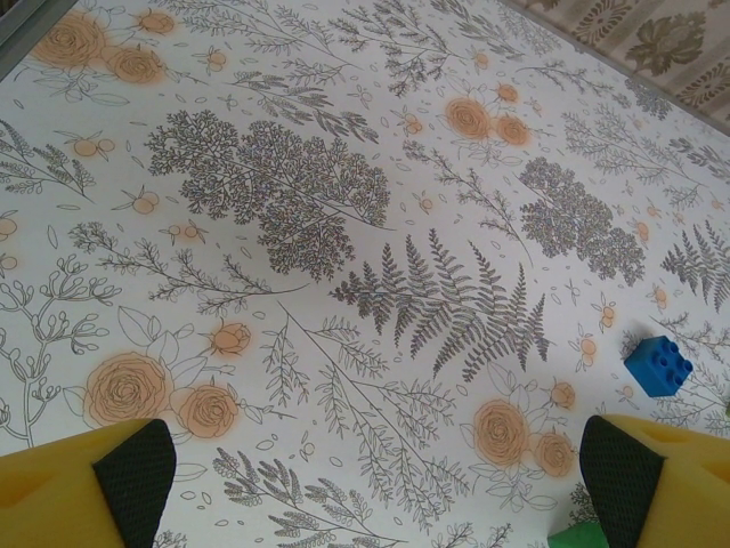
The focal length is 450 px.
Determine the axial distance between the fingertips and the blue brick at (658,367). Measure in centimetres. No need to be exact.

18 centimetres more.

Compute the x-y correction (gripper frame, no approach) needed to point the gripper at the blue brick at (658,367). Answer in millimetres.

Move the gripper 203 millimetres right and 123 millimetres down.

